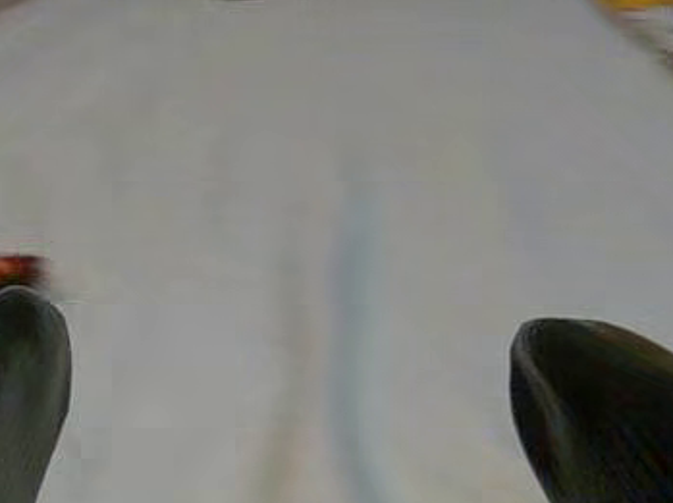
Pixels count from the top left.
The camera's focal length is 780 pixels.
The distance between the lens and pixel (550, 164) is 564 millimeters.
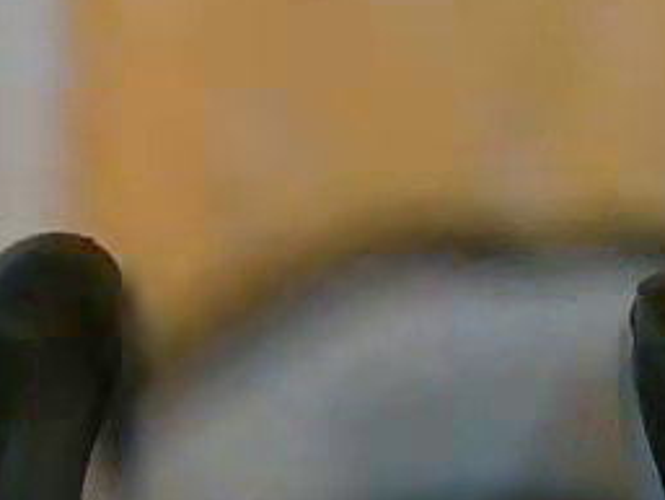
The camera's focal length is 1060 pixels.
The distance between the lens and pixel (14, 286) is 96 millimeters.
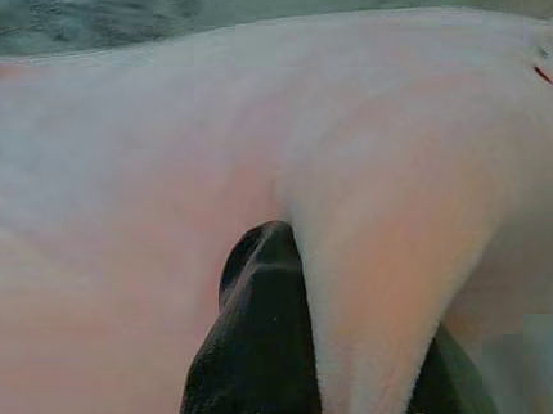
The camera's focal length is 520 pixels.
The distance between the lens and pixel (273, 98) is 126 millimeters.
